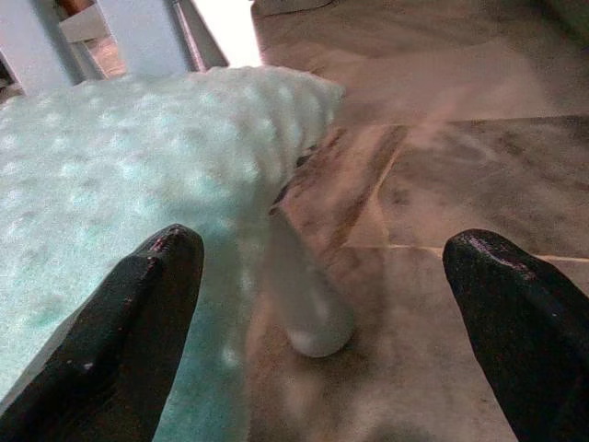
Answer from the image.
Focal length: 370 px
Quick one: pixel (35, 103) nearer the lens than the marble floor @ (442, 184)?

Yep

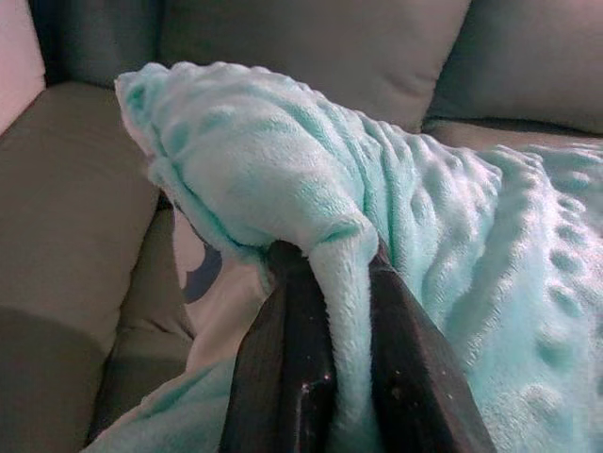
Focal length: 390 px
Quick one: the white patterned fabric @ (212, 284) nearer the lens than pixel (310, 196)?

Nope

